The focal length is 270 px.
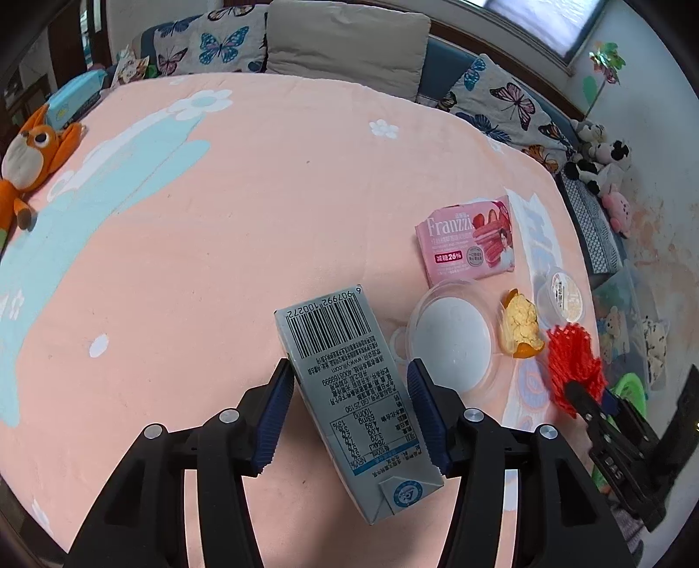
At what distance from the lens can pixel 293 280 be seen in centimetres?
18.7

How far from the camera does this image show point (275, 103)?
27.2 centimetres

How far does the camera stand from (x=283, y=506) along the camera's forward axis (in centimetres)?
12.7

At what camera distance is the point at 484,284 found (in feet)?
0.73

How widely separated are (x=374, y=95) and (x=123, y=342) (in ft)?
1.43

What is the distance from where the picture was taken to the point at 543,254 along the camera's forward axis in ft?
0.88

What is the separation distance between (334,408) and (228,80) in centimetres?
46.6

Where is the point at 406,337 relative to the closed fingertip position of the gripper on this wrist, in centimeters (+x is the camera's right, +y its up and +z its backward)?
(4.2, 0.6, -5.8)

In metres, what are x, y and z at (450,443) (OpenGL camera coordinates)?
(0.031, -0.045, -0.069)

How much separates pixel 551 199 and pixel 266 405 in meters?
0.48

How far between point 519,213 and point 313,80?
1.185ft

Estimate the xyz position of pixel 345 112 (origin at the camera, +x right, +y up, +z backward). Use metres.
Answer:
(-0.004, 0.236, -0.287)

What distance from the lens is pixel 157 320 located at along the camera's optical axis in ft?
0.51

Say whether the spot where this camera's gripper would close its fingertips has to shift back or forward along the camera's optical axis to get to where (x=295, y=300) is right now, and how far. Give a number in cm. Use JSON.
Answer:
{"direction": "forward", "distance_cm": 5.1}

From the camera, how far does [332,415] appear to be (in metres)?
0.10

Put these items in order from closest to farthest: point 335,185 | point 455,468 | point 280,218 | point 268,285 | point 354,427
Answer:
point 455,468 → point 354,427 → point 268,285 → point 280,218 → point 335,185

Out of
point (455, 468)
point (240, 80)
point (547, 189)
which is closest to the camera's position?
point (455, 468)

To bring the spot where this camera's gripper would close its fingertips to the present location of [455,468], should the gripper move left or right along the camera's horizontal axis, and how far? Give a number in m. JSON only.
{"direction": "right", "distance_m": 0.032}

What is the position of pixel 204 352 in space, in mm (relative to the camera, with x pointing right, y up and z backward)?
(-94, -36, -155)

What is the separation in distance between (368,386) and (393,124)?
0.33 meters

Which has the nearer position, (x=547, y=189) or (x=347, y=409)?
(x=347, y=409)

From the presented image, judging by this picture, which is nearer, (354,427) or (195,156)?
(354,427)

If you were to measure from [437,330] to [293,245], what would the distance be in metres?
0.13

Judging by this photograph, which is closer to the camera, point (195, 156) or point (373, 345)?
point (373, 345)

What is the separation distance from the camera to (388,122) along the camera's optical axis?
297mm

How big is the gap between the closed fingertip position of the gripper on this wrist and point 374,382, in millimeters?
27

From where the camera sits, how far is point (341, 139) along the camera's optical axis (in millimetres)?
261
